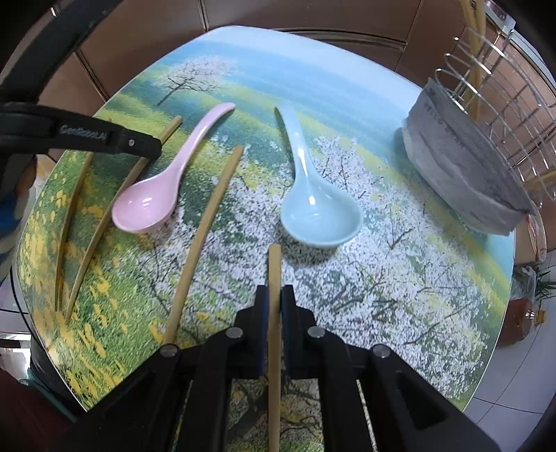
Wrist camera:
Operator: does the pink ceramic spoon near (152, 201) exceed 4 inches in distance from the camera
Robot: yes
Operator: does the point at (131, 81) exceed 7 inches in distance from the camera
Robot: yes
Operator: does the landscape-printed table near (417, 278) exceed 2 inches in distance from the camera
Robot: yes
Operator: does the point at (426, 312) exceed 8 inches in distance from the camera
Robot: no
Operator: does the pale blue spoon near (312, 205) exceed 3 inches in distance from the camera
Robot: yes
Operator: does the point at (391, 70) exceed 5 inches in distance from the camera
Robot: yes
